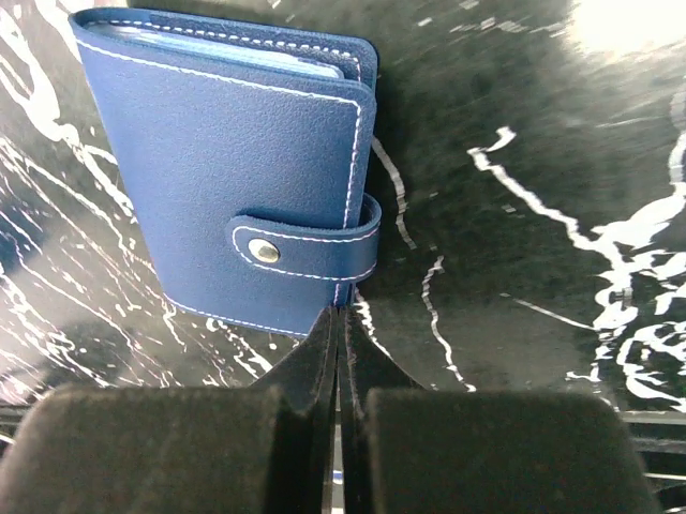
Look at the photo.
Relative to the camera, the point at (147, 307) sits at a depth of 20.8 centimeters.
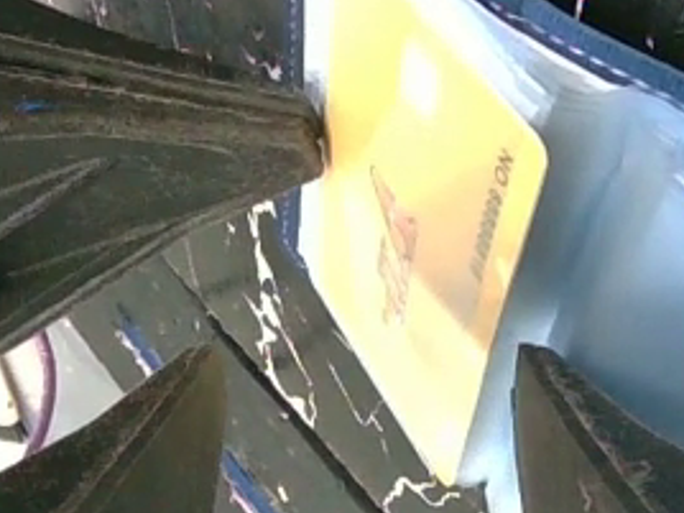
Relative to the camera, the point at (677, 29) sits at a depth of 11.5 centimeters.
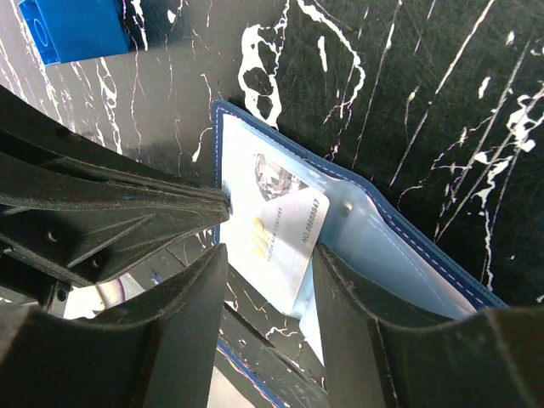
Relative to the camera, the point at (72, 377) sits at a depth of 4.1 centimeters.
